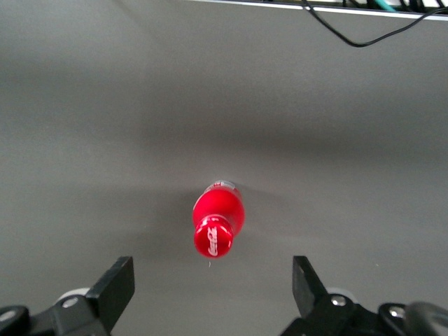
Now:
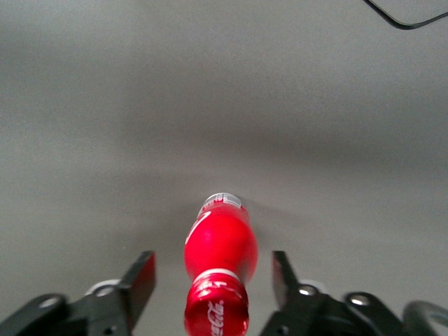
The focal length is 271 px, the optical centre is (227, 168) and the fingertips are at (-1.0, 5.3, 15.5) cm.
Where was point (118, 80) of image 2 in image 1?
[137, 96]
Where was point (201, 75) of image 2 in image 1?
[200, 89]
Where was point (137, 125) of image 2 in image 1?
[152, 130]
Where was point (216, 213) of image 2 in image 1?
[214, 190]
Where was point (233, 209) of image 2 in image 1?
[227, 189]
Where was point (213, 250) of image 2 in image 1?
[211, 206]
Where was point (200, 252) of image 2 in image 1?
[203, 208]
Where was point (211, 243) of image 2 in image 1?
[210, 203]
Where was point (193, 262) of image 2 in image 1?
[199, 214]
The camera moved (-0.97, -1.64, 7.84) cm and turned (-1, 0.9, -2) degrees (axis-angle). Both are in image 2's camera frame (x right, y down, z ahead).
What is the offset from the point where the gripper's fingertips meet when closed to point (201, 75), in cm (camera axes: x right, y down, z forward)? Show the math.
In image 1: (200, 89)
Lens distortion: small
With the camera's turn undone = (200, 89) rotated by (1, -0.9, 2) degrees = (198, 83)
Disparity in y = 83 − 75 = 8 px, too small to triangulate
Depth ≈ 28.1 cm
Right of the camera = (x − centre x) × depth / focal length = (201 − 227) × 28.1 / 271 = -2.7 cm
Down from the camera = (y − centre y) × depth / focal length = (75 − 168) × 28.1 / 271 = -9.6 cm
Offset = (right, down, depth) − fingertips = (-2.7, -9.6, 28.1) − (-1.0, 5.3, 15.5) = (-1.7, -14.9, 12.6) cm
Would the fingertips close on that exact spot? no
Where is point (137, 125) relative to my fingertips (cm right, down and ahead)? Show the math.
In image 1: (152, 130)
Lens distortion: small
With the camera's turn undone = (152, 130) rotated by (1, -0.9, 2) degrees = (149, 122)
Disparity in x = 149 − 137 = 12 px
Pixels from centre = 149 − 227 = -78 px
Depth = (focal length × move right − pixels from centre × move ahead) / disparity = (271 × (-0.97) − (-78) × 7.84) / 12 = (-262.87 − (-611.52)) / 12 = 348.65 / 12 = 29.1 cm
Right of the camera = (x − centre x) × depth / focal length = (137 − 227) × 29.1 / 271 = -9.7 cm
Down from the camera = (y − centre y) × depth / focal length = (125 − 168) × 29.1 / 271 = -4.6 cm
Offset = (right, down, depth) − fingertips = (-9.7, -4.6, 29.1) − (-1.0, 5.3, 15.5) = (-8.7, -9.9, 13.6) cm
Would the fingertips close on that exact spot? no
